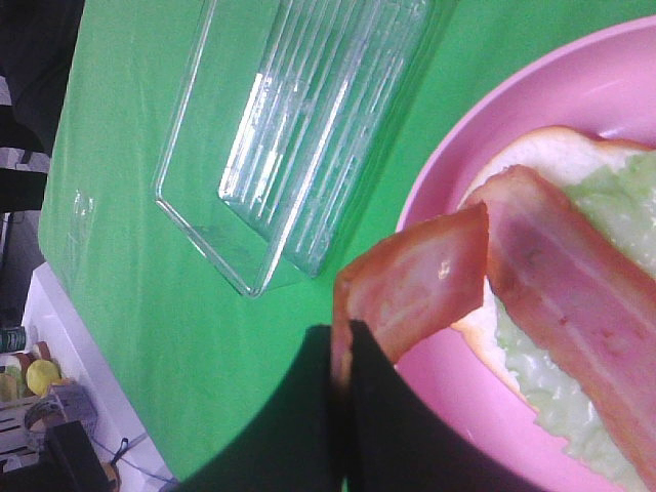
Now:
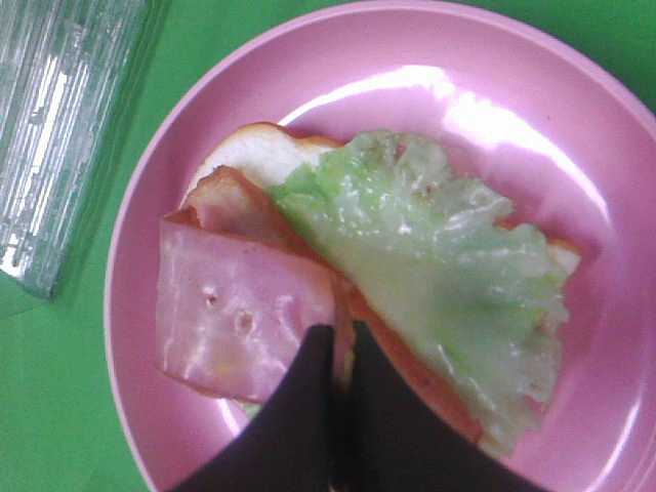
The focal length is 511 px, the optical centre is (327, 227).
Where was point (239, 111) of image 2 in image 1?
[527, 114]
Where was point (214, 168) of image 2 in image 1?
[506, 167]
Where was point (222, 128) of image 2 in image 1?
[508, 130]
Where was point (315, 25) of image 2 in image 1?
[630, 30]
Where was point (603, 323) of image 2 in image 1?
out of view
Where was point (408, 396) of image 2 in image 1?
on the gripper
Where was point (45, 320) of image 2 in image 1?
[309, 293]
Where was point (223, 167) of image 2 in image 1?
[518, 166]
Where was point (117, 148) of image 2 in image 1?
[386, 148]
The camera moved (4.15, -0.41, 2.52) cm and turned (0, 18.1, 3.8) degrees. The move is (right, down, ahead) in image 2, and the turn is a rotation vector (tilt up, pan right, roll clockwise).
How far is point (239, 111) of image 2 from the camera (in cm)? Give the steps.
Match in image 1: (527, 114)
Lens distortion: small
Corrected for the turn = (527, 114) rotated by (0, -18.1, -3.8) degrees = (349, 114)
Shift in x = 349 - 239 = 110 px
Pixels from centre = 349 - 327 = 22 px
Depth = (focal length * move right - pixels from centre * move ahead) / shift = (511 * 4.15 - 22 * 2.52) / 110 = (2120.65 - 55.44) / 110 = 2065.21 / 110 = 18.8 cm
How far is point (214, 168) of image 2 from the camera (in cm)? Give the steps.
Match in image 1: (506, 167)
Lens distortion: small
Corrected for the turn = (506, 167) rotated by (0, -18.1, -3.8) degrees = (334, 164)
Shift in x = 334 - 214 = 120 px
Pixels from centre = 334 - 327 = 7 px
Depth = (focal length * move right - pixels from centre * move ahead) / shift = (511 * 4.15 - 7 * 2.52) / 120 = (2120.65 - 17.64) / 120 = 2103.01 / 120 = 17.5 cm
